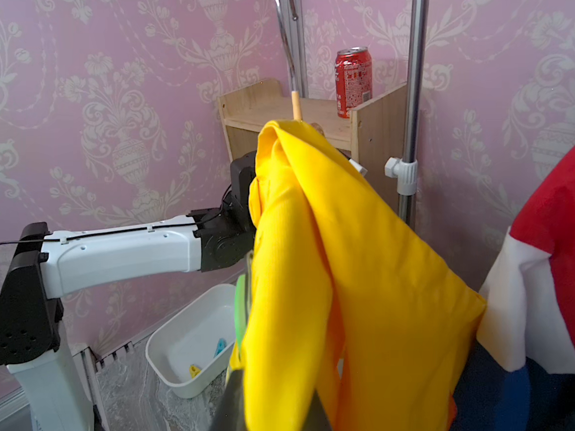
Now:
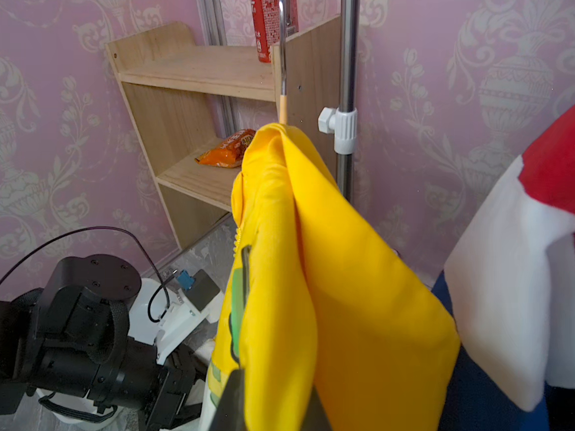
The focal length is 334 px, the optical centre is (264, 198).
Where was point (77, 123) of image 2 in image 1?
[189, 155]
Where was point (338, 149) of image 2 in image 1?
[401, 191]
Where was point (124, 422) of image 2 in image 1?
[208, 397]
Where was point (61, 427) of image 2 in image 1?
[160, 392]
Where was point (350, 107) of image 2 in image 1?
[412, 159]
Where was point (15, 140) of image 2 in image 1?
[148, 166]
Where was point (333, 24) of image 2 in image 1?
[402, 89]
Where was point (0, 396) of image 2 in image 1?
moved
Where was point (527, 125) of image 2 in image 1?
out of view
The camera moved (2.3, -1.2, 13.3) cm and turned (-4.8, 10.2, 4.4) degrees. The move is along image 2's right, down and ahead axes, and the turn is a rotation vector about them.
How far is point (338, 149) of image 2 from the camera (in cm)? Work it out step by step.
In image 1: (401, 191)
Lens distortion: small
With the camera's turn undone = (401, 191) rotated by (4.8, -10.2, -4.4) degrees = (334, 156)
Disparity in y = 156 - 149 = 7 px, too small to triangulate
Depth: about 42.3 cm
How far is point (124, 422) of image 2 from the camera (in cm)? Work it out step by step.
In image 1: (208, 397)
Lens distortion: small, but non-square pixels can throw off triangulation
Depth: about 55.4 cm
